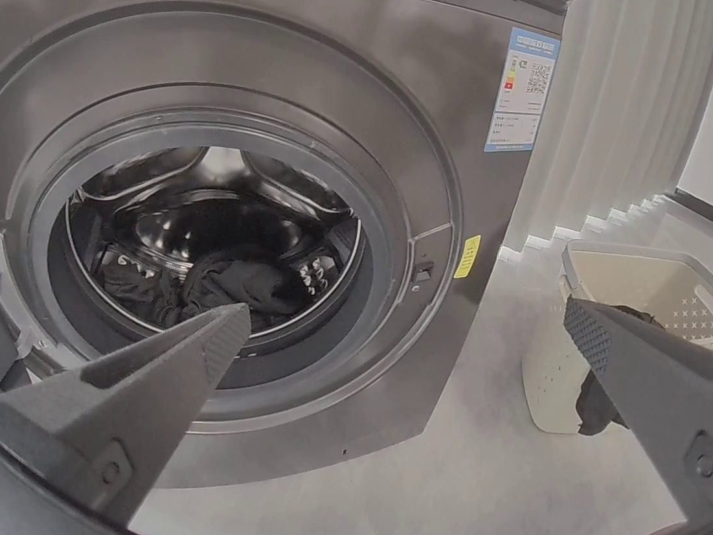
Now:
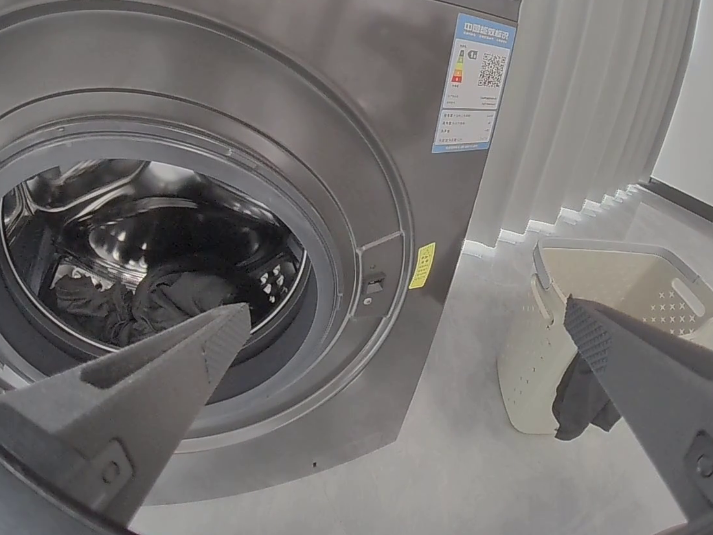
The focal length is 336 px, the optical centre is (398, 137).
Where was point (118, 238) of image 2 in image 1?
[164, 227]
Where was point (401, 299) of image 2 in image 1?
[445, 288]
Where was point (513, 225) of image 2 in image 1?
[540, 231]
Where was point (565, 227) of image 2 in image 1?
[590, 235]
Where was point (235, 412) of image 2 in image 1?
[280, 393]
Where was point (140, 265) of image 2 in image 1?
[183, 254]
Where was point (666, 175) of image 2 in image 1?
[691, 186]
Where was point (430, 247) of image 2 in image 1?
[475, 239]
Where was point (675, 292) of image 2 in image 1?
[697, 298]
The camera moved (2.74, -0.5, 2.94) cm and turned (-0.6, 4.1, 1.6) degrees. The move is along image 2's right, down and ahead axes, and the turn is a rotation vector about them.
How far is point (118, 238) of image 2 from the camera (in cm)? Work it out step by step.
Match in image 1: (164, 227)
Lens distortion: too large to triangulate
Estimated depth ≈ 45.0 cm
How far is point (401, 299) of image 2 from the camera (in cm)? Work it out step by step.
Match in image 1: (445, 288)
Lens distortion: too large to triangulate
Estimated depth ≈ 31.8 cm
